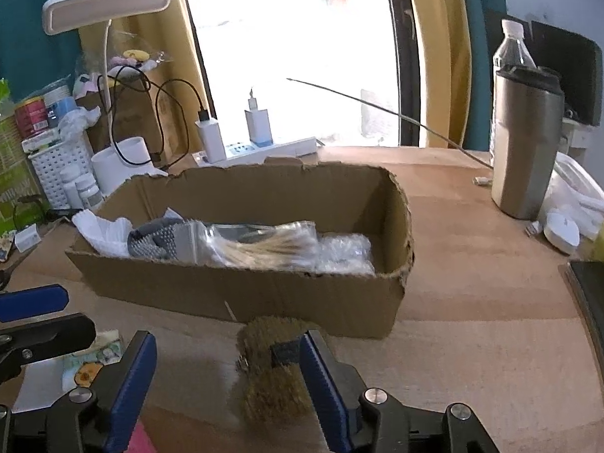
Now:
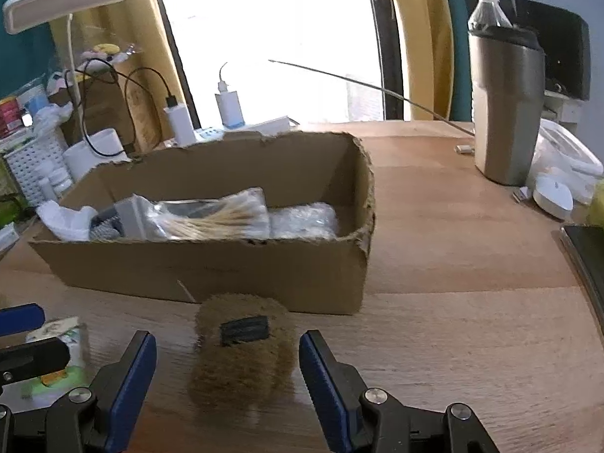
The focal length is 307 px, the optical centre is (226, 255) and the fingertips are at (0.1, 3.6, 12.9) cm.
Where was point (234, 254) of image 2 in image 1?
[287, 283]
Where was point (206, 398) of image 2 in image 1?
[256, 414]
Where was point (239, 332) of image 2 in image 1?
[288, 355]
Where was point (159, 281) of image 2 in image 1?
[203, 300]
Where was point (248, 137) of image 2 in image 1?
[289, 164]
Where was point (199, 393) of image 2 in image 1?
[250, 409]
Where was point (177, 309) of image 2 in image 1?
[219, 327]
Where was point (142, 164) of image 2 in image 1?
[180, 181]
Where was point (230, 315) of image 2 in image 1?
[276, 337]
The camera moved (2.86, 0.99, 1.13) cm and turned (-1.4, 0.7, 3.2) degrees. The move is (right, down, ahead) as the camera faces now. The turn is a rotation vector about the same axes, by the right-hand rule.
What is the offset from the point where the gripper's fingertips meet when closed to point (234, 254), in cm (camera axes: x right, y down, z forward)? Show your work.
In image 1: (287, 283)
Lens distortion: small
Corrected for the turn = (287, 283) rotated by (1.4, -0.7, -3.2) degrees = (284, 272)
Shift in x = 284 − 234 = 50 px
Pixels from centre = 284 − 226 = 58 px
Depth = (focal length × move right − pixels from centre × move ahead) / shift = (307 × 2.86 − 58 × 1.13) / 50 = (878.02 − 65.54) / 50 = 812.48 / 50 = 16.2 cm
Right of the camera = (x − centre x) × depth / focal length = (234 − 226) × 16.2 / 307 = 0.4 cm
Down from the camera = (y − centre y) × depth / focal length = (254 − 255) × 16.2 / 307 = -0.1 cm
Offset = (right, down, depth) − fingertips = (0.4, -0.1, 16.2) − (0.1, 3.6, 12.9) = (0.3, -3.7, 3.3) cm
If I closed now, would that point be between the fingertips? no
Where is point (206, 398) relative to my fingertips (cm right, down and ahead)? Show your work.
In image 1: (256, 414)
Lens distortion: too large to triangulate
Depth ≈ 13.5 cm
Right of the camera ≈ -1.0 cm
Down from the camera ≈ 6.8 cm
Offset = (right, down, depth) − fingertips = (-1.0, 6.8, 13.5) − (0.1, 3.6, 12.9) = (-1.1, 3.2, 0.6) cm
If I closed now, would that point be between the fingertips? no
